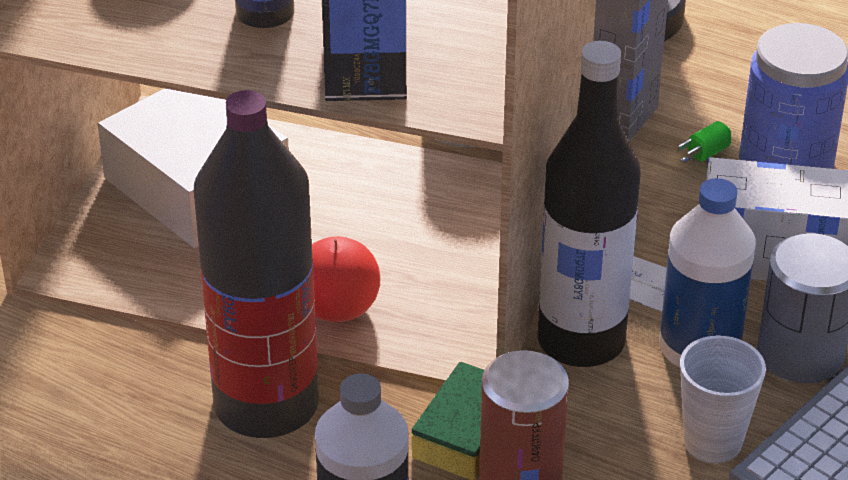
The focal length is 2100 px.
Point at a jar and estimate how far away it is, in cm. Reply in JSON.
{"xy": [795, 97], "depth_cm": 187.6}
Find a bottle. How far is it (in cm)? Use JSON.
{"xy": [362, 435], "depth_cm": 154.3}
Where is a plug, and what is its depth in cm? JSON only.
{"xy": [707, 142], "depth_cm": 197.0}
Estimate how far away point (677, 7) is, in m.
2.118
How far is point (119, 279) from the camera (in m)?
1.850
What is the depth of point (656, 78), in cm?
201.4
